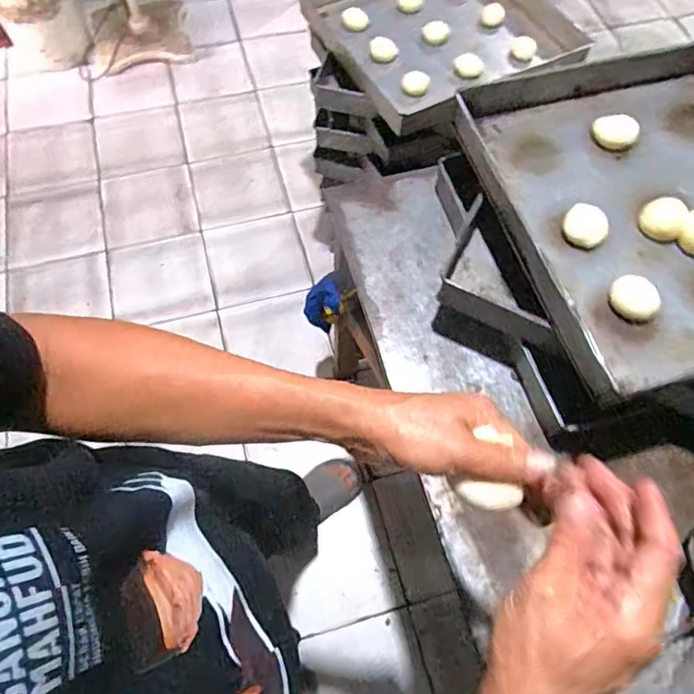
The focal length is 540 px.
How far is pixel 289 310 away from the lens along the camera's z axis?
1.615 meters

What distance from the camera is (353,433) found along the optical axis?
1.216 feet

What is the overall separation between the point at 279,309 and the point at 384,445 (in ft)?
4.216

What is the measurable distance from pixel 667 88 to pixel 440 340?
0.534 metres

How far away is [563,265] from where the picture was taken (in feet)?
2.332

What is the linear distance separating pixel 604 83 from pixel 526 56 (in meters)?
0.371

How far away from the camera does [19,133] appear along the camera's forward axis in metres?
1.873

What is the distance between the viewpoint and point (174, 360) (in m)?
0.372

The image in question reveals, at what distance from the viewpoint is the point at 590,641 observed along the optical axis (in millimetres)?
283

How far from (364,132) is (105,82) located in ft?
4.352

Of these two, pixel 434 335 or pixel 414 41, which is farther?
pixel 414 41

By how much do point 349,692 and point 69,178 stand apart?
1.767m

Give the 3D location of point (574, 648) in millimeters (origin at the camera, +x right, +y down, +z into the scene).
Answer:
(117, 155, 283)

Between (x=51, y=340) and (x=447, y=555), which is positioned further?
(x=447, y=555)

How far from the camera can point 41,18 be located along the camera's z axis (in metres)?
1.847

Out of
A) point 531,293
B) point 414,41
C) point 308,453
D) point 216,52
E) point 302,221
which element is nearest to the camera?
point 531,293

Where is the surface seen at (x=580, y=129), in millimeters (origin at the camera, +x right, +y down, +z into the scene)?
(340, -317, 775)

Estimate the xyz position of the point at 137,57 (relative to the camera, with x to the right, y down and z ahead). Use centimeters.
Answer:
(-80.5, -111.2, 201.6)

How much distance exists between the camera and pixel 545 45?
3.714 ft

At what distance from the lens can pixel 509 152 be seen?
2.442 feet

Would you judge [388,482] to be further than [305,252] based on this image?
No

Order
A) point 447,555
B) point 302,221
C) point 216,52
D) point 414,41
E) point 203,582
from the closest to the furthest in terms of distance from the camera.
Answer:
1. point 203,582
2. point 447,555
3. point 414,41
4. point 302,221
5. point 216,52

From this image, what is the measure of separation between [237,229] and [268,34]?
3.224ft
